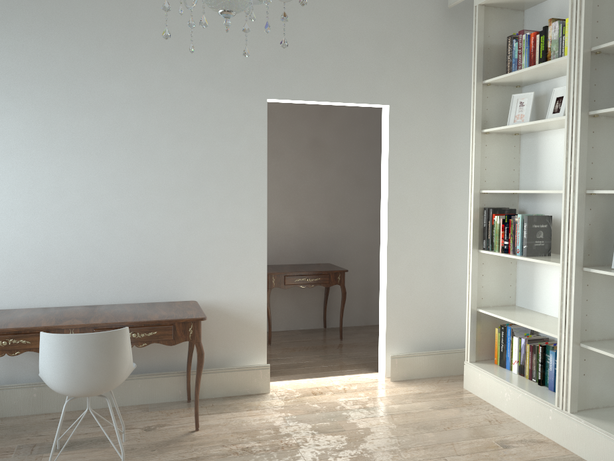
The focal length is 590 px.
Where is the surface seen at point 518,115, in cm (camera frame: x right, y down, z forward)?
(138, -75, 386)

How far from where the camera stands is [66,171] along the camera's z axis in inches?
144

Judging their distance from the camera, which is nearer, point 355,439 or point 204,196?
point 355,439

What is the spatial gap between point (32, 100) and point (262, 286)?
1.87 m

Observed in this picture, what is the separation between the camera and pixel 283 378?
433cm

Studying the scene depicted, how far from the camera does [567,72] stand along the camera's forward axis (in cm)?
315

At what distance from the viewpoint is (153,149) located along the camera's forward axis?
12.4 feet

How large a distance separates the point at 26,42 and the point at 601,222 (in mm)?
3469

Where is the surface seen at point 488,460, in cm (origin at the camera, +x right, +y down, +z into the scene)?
(94, 118, 305)

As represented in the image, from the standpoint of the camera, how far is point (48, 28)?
3.57m

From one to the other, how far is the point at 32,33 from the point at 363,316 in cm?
396

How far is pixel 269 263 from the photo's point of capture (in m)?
5.74

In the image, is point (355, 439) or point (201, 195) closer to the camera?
point (355, 439)

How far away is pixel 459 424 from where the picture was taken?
351 centimetres

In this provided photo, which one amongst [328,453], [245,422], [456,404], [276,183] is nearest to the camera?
[328,453]

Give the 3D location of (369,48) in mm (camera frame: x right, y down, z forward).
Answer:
(443, -1293, 4180)

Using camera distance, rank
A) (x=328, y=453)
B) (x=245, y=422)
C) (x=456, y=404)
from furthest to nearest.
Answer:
(x=456, y=404) > (x=245, y=422) > (x=328, y=453)

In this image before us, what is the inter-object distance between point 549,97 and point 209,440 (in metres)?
2.99

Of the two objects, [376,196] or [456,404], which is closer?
[456,404]

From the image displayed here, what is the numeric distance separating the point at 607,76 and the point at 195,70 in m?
2.44

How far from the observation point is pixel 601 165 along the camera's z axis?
3151mm

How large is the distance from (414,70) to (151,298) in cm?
246

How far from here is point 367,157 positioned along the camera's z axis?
5970mm
